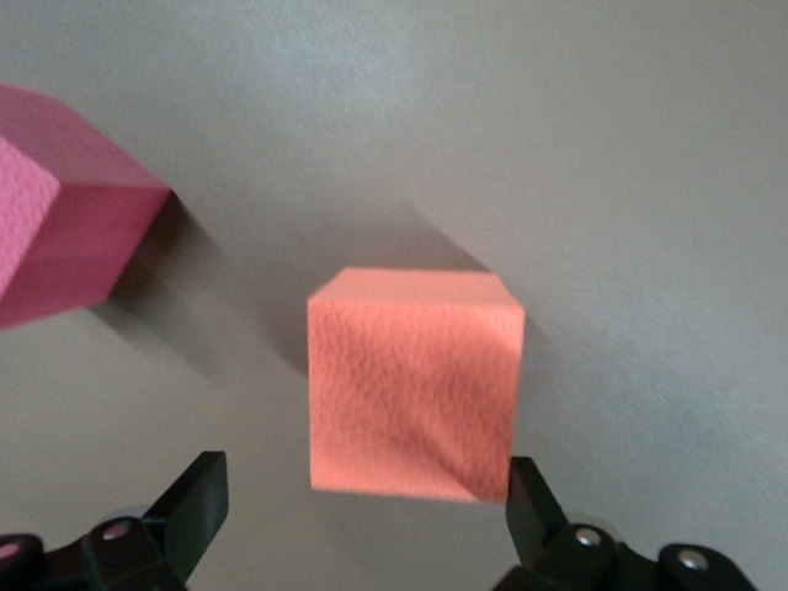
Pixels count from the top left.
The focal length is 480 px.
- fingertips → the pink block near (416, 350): 6.0 cm
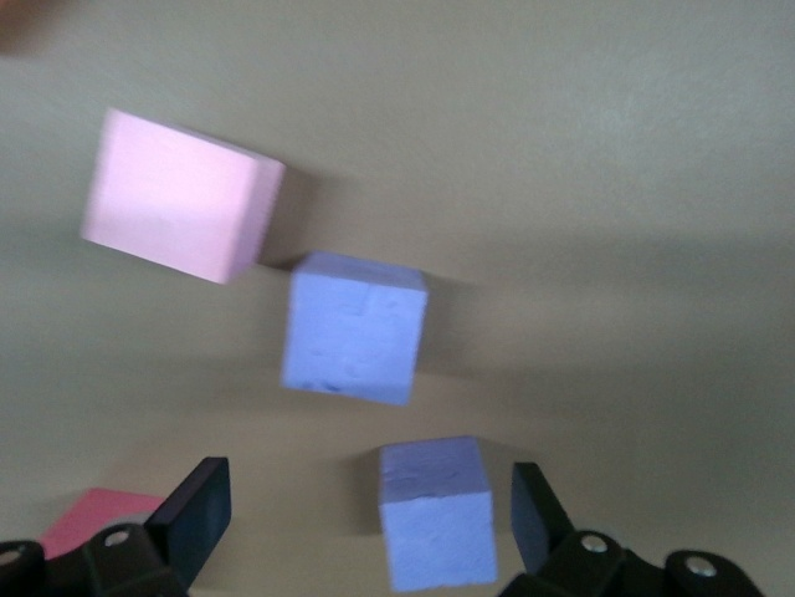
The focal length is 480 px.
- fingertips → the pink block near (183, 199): 14.6 cm
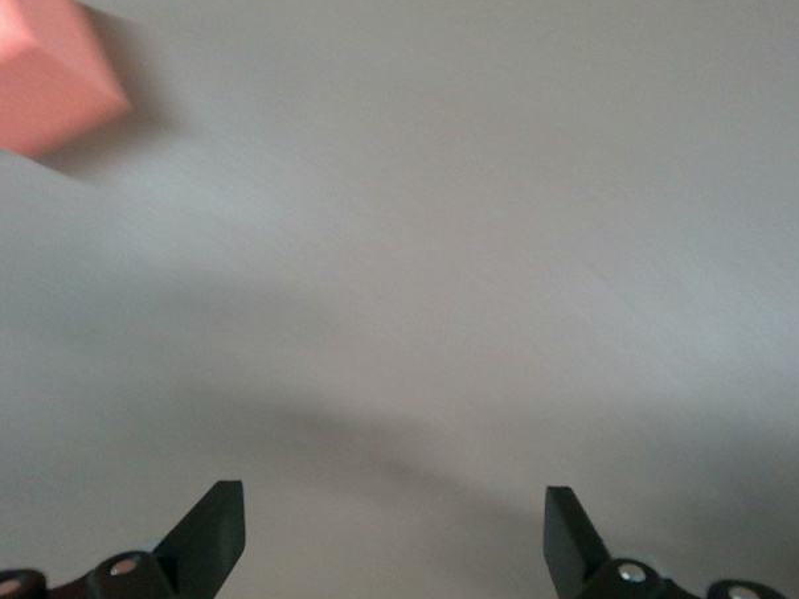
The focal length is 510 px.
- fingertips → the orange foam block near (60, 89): 23.6 cm
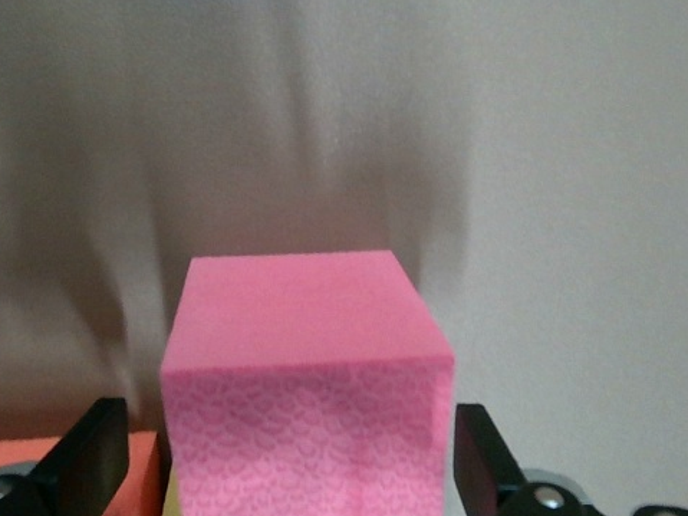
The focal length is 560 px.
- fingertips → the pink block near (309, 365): 6.7 cm
